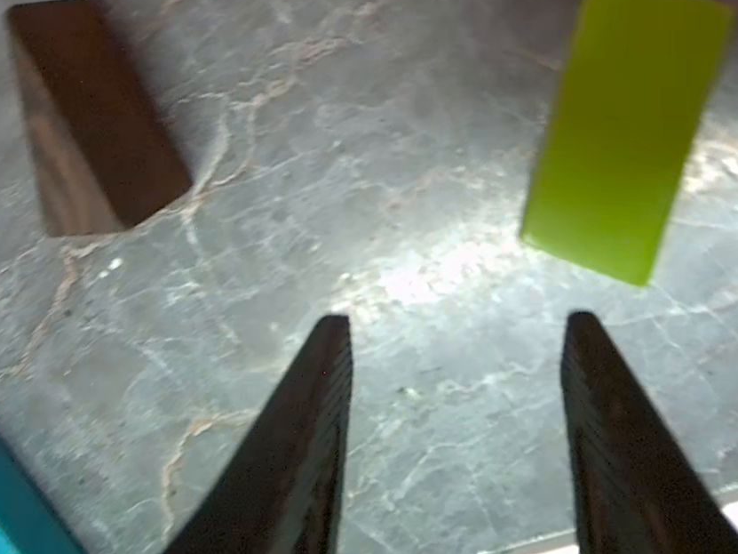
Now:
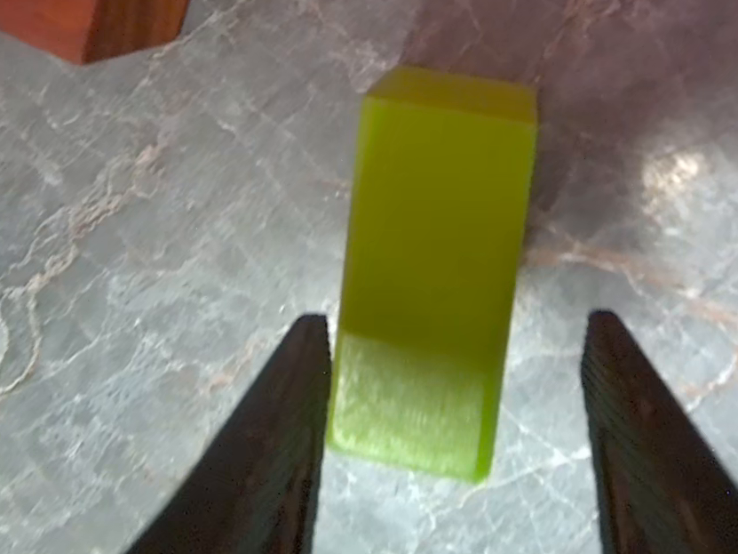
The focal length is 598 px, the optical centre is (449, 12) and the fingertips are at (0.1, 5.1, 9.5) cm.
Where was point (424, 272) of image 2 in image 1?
[617, 128]
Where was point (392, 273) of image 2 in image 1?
[590, 126]
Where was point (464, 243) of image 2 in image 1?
[654, 110]
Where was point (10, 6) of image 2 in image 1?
out of view
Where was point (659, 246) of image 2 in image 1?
out of view
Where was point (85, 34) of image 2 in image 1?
out of view
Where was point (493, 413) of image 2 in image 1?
[656, 245]
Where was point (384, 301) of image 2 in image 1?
[580, 147]
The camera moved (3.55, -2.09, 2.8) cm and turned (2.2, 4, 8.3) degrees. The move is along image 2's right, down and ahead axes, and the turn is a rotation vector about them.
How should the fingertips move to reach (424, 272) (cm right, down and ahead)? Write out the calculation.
Same point in image 1: (617, 128)
Lens distortion: small
Corrected for the turn = (617, 128) rotated by (-2.2, -4, -8.3) degrees = (590, 127)
Parallax in x = 590 - 424 = 166 px
Pixels from centre = 590 - 449 = 141 px
Depth = (focal length * move right - pixels from centre * move ahead) / parallax = (598 * 3.55 - 141 * 2.8) / 166 = (2122.9 - 394.8) / 166 = 1728.1 / 166 = 10.4 cm
Right of the camera ≈ -0.4 cm
Down from the camera ≈ 4.2 cm
Offset = (right, down, depth) - fingertips = (-0.4, 4.2, 10.4) - (0.1, 5.1, 9.5) = (-0.5, -0.9, 0.9) cm
Between the fingers? maybe
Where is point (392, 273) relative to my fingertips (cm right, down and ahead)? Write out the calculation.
Same point in image 1: (590, 126)
Lens distortion: small
Corrected for the turn = (590, 126) rotated by (-2.2, -4, -8.3) degrees = (564, 130)
Parallax in x = 564 - 392 = 172 px
Pixels from centre = 564 - 449 = 115 px
Depth = (focal length * move right - pixels from centre * move ahead) / parallax = (598 * 3.55 - 115 * 2.8) / 172 = (2122.9 - 322) / 172 = 1800.9 / 172 = 10.5 cm
Right of the camera ≈ -1.0 cm
Down from the camera ≈ 4.3 cm
Offset = (right, down, depth) - fingertips = (-1.0, 4.3, 10.5) - (0.1, 5.1, 9.5) = (-1.1, -0.8, 1.0) cm
Between the fingers? maybe
